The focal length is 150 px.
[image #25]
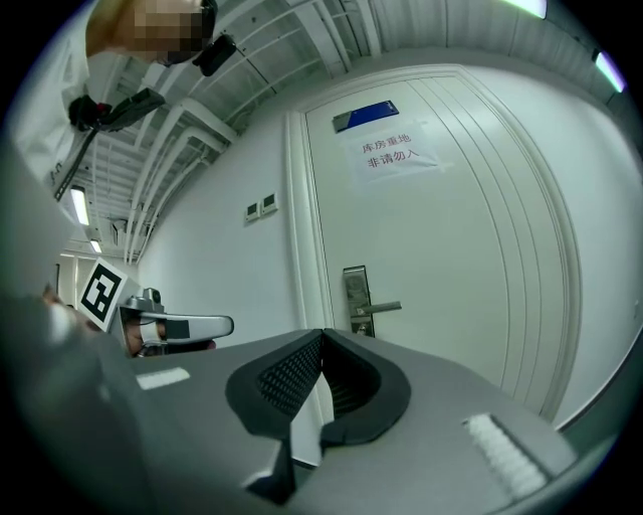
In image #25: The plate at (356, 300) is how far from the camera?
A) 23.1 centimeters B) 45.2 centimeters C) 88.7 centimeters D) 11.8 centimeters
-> B) 45.2 centimeters
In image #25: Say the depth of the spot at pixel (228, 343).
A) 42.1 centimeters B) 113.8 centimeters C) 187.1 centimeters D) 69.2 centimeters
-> D) 69.2 centimeters
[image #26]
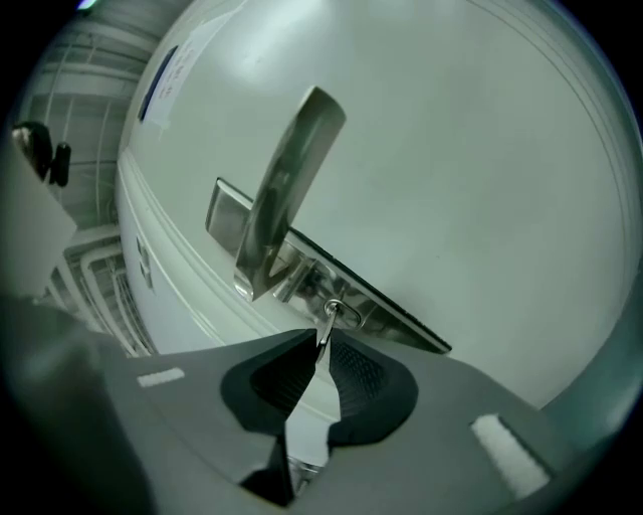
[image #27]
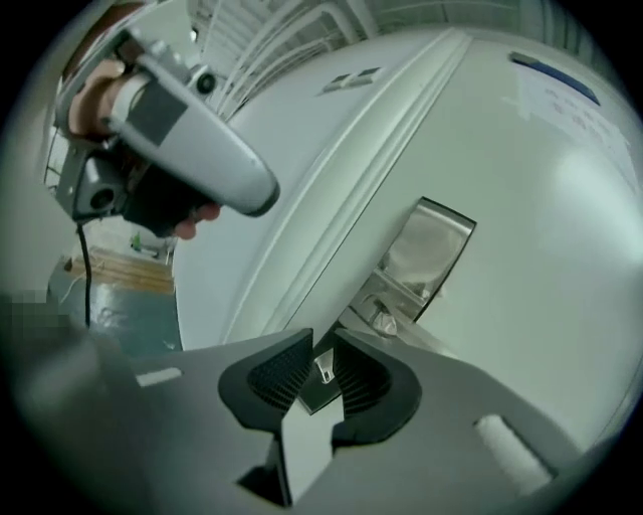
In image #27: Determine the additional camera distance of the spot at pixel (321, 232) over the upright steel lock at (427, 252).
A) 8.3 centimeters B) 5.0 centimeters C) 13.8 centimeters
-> A) 8.3 centimeters
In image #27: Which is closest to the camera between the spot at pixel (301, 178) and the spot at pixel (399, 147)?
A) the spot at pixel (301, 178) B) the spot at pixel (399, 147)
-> B) the spot at pixel (399, 147)
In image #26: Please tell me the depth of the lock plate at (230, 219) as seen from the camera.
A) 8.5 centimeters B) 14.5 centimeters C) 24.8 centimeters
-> B) 14.5 centimeters
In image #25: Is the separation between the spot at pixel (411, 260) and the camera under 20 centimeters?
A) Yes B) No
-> B) No
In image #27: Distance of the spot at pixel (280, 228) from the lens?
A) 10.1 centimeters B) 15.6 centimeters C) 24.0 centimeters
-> C) 24.0 centimeters
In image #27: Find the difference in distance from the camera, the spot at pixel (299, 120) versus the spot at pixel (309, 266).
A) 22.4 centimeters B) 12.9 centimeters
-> B) 12.9 centimeters
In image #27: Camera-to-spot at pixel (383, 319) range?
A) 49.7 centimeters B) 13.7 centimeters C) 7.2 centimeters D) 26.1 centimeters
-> B) 13.7 centimeters
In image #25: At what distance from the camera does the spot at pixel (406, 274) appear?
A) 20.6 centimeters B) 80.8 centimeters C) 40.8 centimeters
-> C) 40.8 centimeters
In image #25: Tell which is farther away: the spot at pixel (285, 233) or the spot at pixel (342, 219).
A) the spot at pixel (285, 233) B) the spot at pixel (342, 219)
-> A) the spot at pixel (285, 233)
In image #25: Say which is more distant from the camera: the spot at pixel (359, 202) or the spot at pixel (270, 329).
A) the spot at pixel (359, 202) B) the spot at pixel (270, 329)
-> B) the spot at pixel (270, 329)
